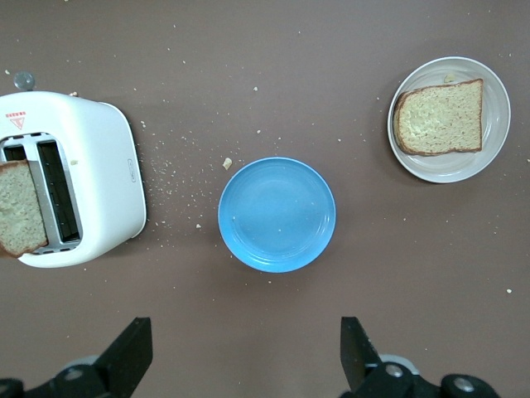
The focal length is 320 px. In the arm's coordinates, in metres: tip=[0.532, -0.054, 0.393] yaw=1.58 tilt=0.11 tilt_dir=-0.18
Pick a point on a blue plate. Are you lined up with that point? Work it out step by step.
Blue plate: at (277, 203)
Where the gripper would land: (266, 194)
Gap right in the image ≈ 0.018 m
Gap up in the image ≈ -0.015 m
Image right, in the arm's axes = (cos(yaw), sin(yaw)) = (cos(1.58), sin(1.58)) = (-0.009, 1.000)
Image up, in the arm's axes = (-sin(yaw), cos(yaw)) = (-1.000, -0.009)
Move = gap right × image right + gap up × image up = 0.018 × (-0.009, 1.000) + (-0.015) × (-1.000, -0.009) = (0.015, 0.018) m
Goal = tip + move = (0.532, -0.054) + (0.015, 0.018) = (0.547, -0.036) m
Length of the move = √(0.015² + 0.018²) = 0.023 m
Lined up (within 0.02 m)? 0.023 ≥ 0.02, so no
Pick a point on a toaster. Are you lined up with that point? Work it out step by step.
Toaster: at (74, 140)
Where the gripper would land: (266, 194)
Gap right in the image ≈ -0.227 m
Gap up in the image ≈ 0.097 m
Image right, in the arm's axes = (cos(yaw), sin(yaw)) = (cos(1.58), sin(1.58)) = (-0.009, 1.000)
Image up, in the arm's axes = (-sin(yaw), cos(yaw)) = (-1.000, -0.009)
Move = gap right × image right + gap up × image up = -0.227 × (-0.009, 1.000) + 0.097 × (-1.000, -0.009) = (-0.095, -0.228) m
Goal = tip + move = (0.532, -0.054) + (-0.095, -0.228) = (0.437, -0.282) m
Length of the move = √((-0.095)² + (-0.228)²) = 0.247 m
Lined up (within 0.02 m)? 0.247 ≥ 0.02, so no
